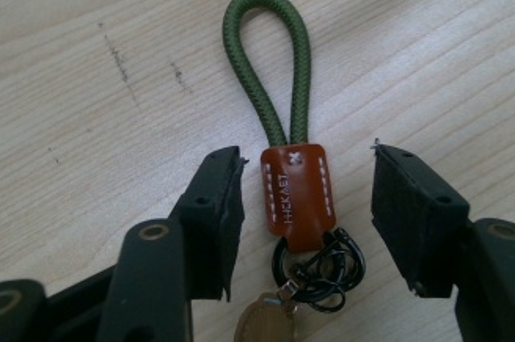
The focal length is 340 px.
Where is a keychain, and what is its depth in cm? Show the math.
Position in the image: (316, 280)
Opposite edges: (288, 0), (299, 301)
Size in pixels = √((299 - 288)² + (301 - 0)²) = 301 px
True size ≈ 11.7 cm
Depth = focal length · true size / size in pixels = 340 · 11.7 / 301 = 13.2 cm
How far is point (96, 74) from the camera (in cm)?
14.4
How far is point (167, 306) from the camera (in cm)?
5.1
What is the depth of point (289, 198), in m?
0.12
